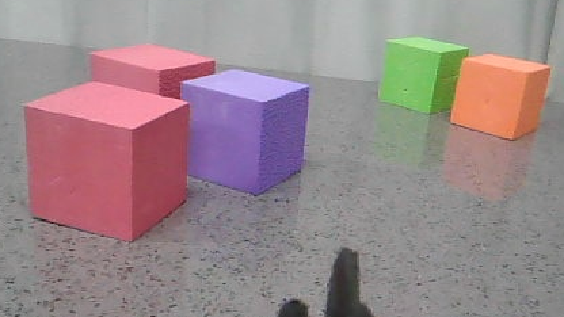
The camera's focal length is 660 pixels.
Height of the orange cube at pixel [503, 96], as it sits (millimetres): 59
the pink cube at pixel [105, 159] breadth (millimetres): 80
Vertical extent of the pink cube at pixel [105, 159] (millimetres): 62
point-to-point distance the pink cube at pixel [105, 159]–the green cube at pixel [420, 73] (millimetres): 381
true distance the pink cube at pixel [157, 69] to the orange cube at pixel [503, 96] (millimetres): 302
